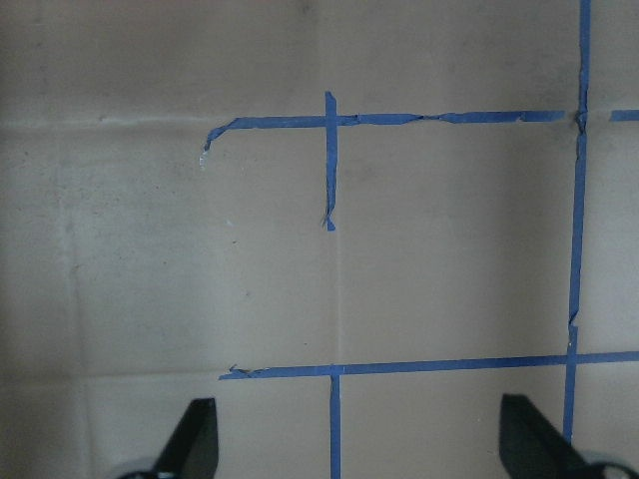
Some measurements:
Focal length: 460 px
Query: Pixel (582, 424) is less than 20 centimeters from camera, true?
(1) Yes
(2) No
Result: 2
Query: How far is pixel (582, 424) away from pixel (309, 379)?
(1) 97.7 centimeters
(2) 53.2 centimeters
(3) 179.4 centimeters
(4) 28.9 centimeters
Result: 4
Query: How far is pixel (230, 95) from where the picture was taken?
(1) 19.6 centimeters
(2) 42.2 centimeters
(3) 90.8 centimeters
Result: 2
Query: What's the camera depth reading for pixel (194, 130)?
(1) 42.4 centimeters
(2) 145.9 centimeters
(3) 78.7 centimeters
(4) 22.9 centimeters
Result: 1
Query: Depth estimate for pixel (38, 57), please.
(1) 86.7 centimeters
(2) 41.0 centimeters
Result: 2
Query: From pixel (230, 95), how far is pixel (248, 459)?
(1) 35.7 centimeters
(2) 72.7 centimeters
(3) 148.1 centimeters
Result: 1
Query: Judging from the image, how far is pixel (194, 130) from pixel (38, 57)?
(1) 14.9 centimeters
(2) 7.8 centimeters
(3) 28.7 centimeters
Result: 1
